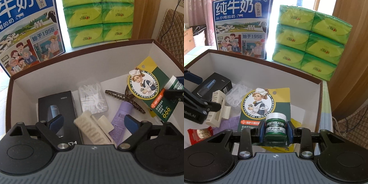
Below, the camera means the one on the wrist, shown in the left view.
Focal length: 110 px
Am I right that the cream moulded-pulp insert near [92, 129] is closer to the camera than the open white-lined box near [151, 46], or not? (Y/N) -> Y.
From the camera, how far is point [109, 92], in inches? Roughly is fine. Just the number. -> 10
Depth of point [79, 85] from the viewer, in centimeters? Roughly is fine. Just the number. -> 26
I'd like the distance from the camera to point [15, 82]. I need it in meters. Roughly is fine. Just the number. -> 0.17
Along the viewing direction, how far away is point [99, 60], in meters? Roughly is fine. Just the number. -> 0.22
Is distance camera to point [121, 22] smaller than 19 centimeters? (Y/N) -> N.
